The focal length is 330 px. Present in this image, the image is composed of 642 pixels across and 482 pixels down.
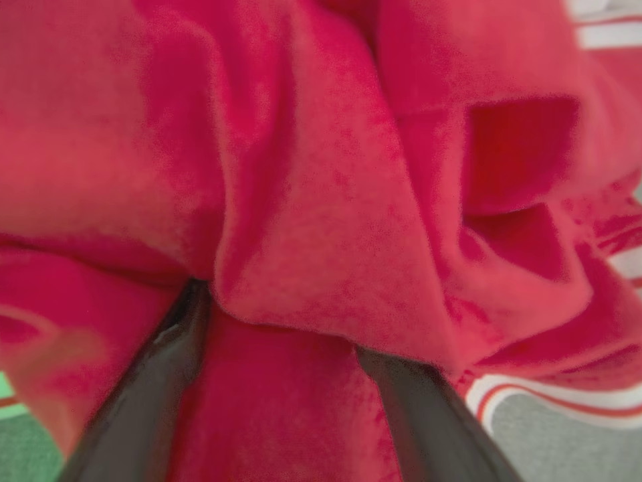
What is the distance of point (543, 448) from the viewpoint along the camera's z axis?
136 millimetres

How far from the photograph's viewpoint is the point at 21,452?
0.09 m

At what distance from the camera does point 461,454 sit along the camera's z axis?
0.192ft

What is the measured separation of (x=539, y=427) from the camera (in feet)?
0.44

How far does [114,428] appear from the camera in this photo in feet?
0.17

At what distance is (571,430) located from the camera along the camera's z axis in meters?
0.14

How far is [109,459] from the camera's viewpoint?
0.05 metres

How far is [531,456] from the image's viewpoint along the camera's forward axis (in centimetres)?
13.4
